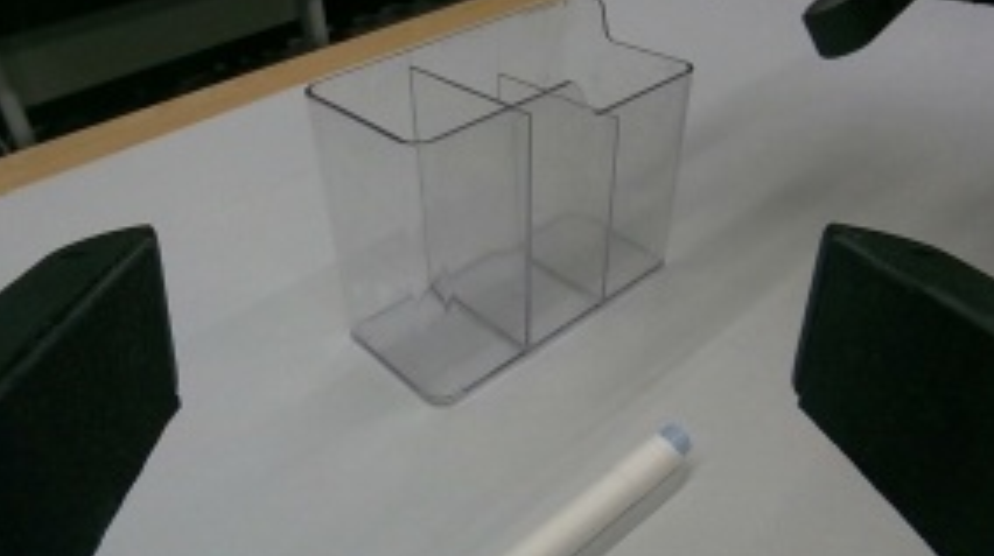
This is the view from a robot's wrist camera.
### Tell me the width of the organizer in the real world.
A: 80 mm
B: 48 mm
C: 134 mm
C: 134 mm

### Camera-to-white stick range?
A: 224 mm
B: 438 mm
A: 224 mm

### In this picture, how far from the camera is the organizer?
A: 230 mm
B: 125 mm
A: 230 mm

